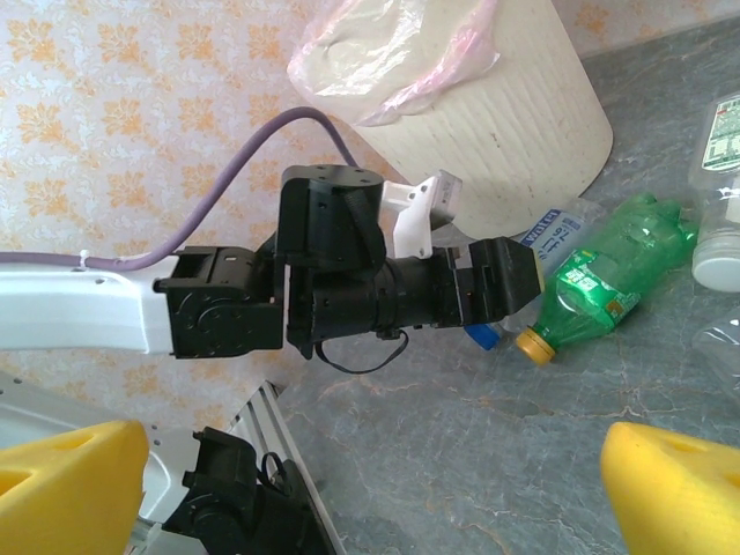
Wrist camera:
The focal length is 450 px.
In the direction the fingers point, how far is the green bottle @ 645,239 ahead of the jaws?
(1) 49.2 cm (2) 24.1 cm
2

does the tool need to go right to center on the green bottle @ 645,239
(1) No (2) Yes
2

